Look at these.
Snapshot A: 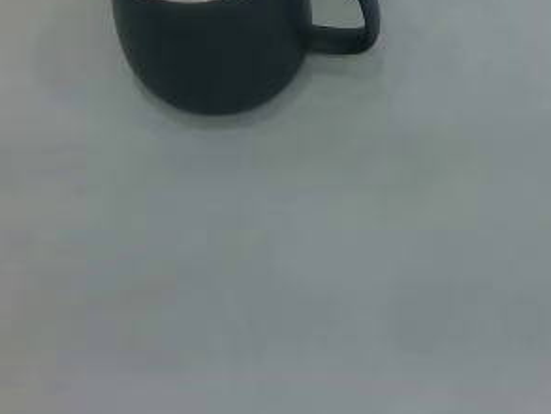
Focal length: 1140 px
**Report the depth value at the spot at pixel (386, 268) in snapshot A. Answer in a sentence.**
It's 54.2 cm away.

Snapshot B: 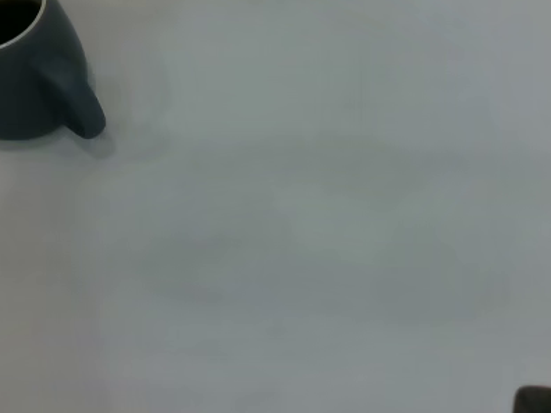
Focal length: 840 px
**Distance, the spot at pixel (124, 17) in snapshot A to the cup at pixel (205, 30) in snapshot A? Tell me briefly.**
About 4.4 cm apart.

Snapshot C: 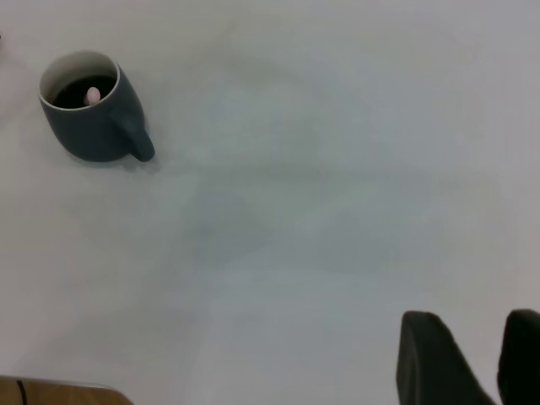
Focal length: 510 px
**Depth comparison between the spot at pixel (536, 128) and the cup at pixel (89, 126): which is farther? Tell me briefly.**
The spot at pixel (536, 128), I'd say.

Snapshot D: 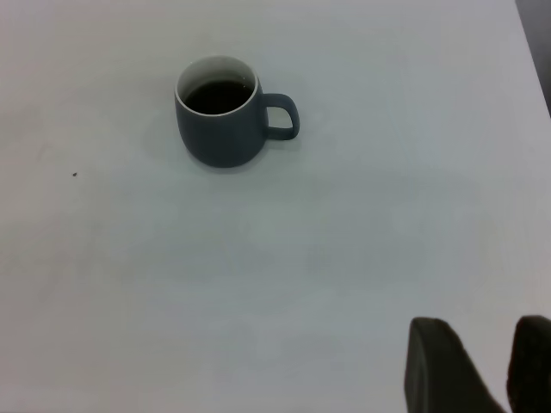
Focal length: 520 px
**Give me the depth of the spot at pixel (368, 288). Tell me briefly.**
Maybe 51.6 cm.

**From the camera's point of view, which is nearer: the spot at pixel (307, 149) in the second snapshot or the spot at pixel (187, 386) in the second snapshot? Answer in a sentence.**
The spot at pixel (187, 386) in the second snapshot is nearer the lens.

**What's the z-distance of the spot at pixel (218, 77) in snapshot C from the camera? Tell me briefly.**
65.0 cm, roughly.

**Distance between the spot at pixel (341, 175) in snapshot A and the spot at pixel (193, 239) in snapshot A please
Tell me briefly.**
Somewhere around 8.1 cm.

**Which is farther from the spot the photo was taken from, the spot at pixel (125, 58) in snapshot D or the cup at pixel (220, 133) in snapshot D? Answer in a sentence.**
The spot at pixel (125, 58) in snapshot D is further.

